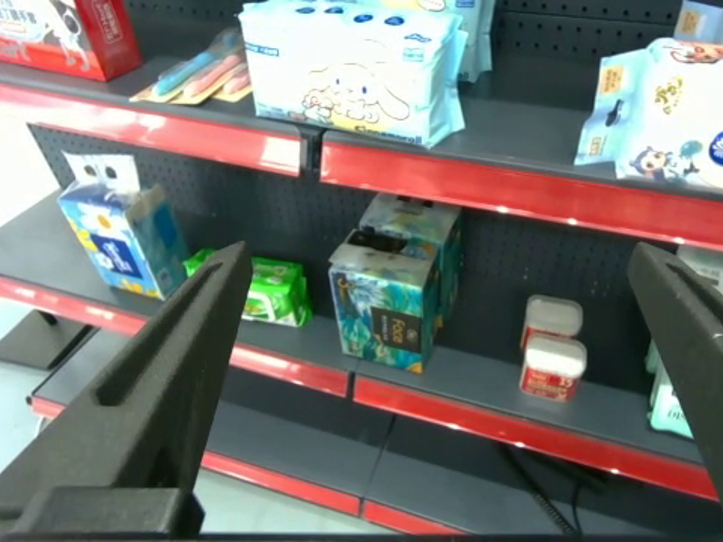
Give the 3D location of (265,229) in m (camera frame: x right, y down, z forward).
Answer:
(-0.184, -0.079, 0.990)

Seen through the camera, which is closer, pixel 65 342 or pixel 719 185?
pixel 719 185

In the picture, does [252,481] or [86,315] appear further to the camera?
[252,481]

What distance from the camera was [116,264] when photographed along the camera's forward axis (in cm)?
84.5

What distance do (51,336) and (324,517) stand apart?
85.3 centimetres

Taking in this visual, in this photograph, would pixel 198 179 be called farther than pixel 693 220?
Yes

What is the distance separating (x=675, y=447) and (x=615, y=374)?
13.2 centimetres

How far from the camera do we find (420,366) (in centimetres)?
73.5

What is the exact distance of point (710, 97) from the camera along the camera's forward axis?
0.356 meters

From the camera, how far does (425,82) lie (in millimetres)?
437

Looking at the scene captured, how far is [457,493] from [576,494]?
0.237 meters

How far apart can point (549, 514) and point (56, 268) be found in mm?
1019

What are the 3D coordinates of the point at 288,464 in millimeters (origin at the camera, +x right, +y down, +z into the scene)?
(-143, 389, 995)

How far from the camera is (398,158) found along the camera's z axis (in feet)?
1.579

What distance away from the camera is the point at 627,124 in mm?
408

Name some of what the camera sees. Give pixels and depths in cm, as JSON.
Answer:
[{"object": "green pack", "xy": [274, 289], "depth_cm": 77.2}, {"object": "teal box", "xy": [395, 286], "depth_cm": 64.2}]

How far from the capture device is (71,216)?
0.810 m

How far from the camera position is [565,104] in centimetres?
53.7
